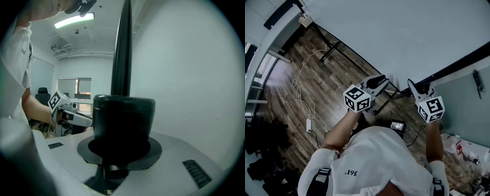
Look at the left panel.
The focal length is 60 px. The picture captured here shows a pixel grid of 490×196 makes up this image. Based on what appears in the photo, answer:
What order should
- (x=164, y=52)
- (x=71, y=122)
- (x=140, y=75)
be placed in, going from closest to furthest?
(x=71, y=122), (x=164, y=52), (x=140, y=75)

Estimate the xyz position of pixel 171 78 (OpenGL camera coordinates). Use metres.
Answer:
(0.527, 0.209, -0.492)

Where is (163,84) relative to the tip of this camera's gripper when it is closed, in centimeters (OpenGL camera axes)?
(51.1, 21.5, -49.7)

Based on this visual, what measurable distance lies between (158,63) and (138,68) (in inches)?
24.29

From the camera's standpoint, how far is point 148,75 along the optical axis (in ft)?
2.95

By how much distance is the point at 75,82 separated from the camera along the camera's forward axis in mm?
2314

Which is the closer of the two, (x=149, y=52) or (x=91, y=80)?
(x=149, y=52)

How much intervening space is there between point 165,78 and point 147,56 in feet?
2.12

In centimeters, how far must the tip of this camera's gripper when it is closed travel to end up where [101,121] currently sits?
5.0

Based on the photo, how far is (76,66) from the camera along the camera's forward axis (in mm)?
2183

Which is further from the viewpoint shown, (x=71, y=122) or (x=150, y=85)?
(x=150, y=85)

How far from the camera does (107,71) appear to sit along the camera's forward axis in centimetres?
253.2

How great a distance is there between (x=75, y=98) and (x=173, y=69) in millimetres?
3215

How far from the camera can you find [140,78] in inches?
45.58

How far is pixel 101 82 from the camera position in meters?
2.52

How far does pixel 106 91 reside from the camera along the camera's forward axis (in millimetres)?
2602

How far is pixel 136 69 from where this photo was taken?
132.1 cm

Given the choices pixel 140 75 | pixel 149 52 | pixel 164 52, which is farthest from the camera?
pixel 140 75

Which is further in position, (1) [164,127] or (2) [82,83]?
(2) [82,83]

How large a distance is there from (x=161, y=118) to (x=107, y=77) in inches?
101.79

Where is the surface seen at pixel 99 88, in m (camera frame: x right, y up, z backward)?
(-1.057, 0.418, -2.524)

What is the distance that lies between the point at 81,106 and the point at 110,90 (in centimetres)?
172.0

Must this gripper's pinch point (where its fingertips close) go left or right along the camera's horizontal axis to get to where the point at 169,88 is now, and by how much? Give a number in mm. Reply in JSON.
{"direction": "right", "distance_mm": 523}

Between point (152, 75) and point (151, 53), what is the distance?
402mm

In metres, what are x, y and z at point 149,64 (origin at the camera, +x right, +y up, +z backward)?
(0.468, 0.569, -0.855)

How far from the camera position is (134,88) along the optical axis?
1.45 m

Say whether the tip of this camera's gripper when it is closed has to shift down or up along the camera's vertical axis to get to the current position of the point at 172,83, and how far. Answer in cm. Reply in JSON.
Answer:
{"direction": "up", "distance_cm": 20.2}
